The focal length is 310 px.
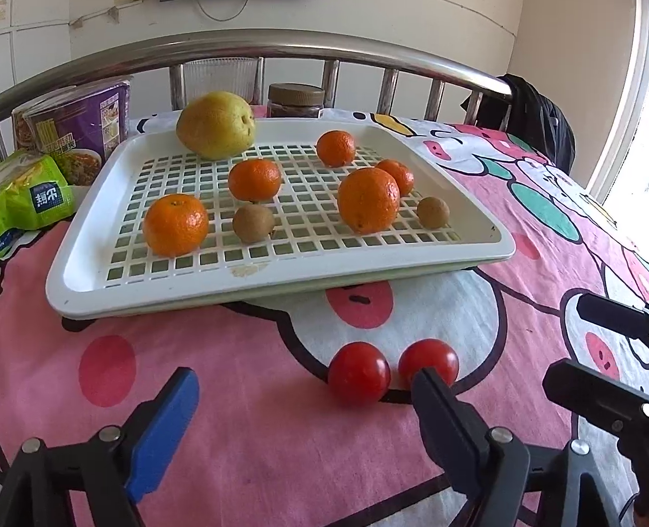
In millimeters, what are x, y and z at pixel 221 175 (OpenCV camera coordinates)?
(-92, -81, 262)

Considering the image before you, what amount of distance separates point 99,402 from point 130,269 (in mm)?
85

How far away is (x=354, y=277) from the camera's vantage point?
0.505 ft

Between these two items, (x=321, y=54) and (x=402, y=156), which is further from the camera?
(x=321, y=54)

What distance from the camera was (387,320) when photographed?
179 millimetres

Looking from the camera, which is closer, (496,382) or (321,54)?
(496,382)

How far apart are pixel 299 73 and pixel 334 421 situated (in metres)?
1.62

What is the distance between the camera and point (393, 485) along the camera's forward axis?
0.11 meters

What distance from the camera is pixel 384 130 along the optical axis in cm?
35.0

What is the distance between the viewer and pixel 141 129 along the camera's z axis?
369 millimetres

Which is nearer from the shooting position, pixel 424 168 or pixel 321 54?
pixel 424 168

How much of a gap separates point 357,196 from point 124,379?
17.5 centimetres

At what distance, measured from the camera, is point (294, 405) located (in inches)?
5.21

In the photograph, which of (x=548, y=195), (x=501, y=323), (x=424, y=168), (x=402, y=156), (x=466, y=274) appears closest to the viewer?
(x=501, y=323)

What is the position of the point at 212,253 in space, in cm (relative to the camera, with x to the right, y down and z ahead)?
(-7.0, -0.7, 18.3)

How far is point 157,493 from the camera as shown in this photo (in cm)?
8.8

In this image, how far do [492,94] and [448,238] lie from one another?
67.9cm

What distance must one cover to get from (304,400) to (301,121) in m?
0.30

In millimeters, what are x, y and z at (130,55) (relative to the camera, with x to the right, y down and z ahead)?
(-313, -360, 352)

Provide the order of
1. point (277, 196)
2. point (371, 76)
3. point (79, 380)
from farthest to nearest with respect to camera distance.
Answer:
point (371, 76), point (277, 196), point (79, 380)

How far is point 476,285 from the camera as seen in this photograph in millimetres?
216

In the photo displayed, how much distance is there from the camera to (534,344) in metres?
0.18

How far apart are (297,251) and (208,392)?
10.2 centimetres
